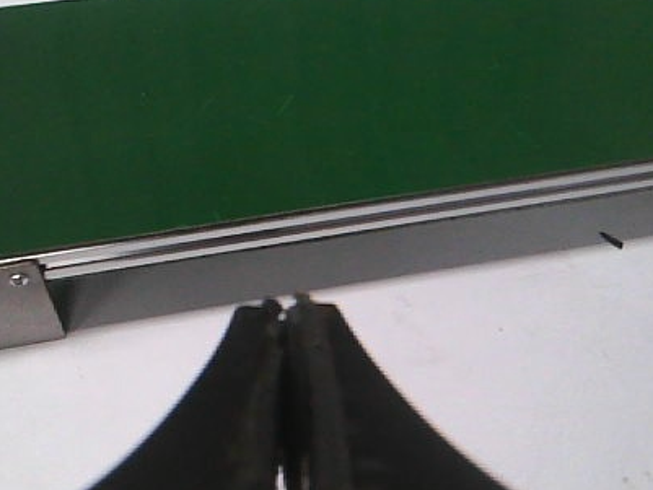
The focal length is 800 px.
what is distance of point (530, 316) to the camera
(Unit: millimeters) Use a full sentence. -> Seen from the camera, point (530, 316) lies at a depth of 397 mm.
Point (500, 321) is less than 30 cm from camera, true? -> nope
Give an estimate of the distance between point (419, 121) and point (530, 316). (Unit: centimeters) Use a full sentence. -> The straight-line distance between point (419, 121) and point (530, 316) is 11.1 cm.
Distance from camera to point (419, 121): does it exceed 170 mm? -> yep
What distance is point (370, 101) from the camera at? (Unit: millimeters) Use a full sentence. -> Seen from the camera, point (370, 101) lies at a depth of 372 mm.
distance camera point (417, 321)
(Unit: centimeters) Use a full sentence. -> The camera sees point (417, 321) at a depth of 39.2 cm.
